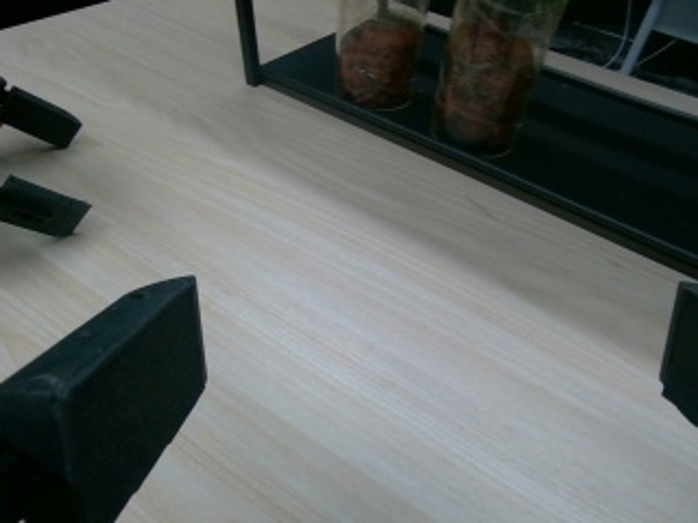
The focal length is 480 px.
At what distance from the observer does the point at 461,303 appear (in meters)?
0.257

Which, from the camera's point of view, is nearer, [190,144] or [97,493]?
[97,493]

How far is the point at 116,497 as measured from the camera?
67 millimetres

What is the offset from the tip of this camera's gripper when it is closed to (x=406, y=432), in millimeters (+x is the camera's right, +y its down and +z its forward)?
(7, 69, 95)

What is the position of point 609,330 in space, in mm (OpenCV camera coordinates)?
(142, 38, 247)

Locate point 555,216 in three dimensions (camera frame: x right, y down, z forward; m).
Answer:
(0.140, -0.030, 0.310)

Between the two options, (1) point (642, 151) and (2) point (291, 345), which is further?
(1) point (642, 151)

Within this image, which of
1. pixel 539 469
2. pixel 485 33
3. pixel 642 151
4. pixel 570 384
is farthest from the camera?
pixel 642 151

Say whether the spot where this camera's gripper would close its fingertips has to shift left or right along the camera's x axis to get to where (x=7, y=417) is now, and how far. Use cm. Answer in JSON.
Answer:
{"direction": "left", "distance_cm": 5.7}

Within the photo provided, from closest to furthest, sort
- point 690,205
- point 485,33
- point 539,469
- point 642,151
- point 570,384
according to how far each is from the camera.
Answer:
point 539,469
point 570,384
point 485,33
point 690,205
point 642,151

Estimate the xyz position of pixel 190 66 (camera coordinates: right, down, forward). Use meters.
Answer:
(-0.138, -0.171, 0.427)

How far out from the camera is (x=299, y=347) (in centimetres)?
23.5

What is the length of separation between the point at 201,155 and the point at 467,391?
240 mm

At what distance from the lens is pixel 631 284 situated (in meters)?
0.270

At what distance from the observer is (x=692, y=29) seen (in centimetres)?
158.8

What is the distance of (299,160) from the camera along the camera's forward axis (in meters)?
0.340

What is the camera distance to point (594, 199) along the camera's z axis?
30.7cm

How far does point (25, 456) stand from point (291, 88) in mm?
375

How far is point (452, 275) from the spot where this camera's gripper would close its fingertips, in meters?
0.165

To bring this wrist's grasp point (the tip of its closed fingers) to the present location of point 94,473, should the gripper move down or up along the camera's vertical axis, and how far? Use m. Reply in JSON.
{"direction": "down", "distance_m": 0.021}

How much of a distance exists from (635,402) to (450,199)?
0.541 feet

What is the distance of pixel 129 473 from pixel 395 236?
0.233 meters

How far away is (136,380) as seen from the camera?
7.1 cm

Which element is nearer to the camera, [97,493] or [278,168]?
[97,493]

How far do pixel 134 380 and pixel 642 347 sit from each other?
0.254 m

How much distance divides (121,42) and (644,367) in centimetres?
49.6

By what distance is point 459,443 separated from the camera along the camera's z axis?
0.203 metres
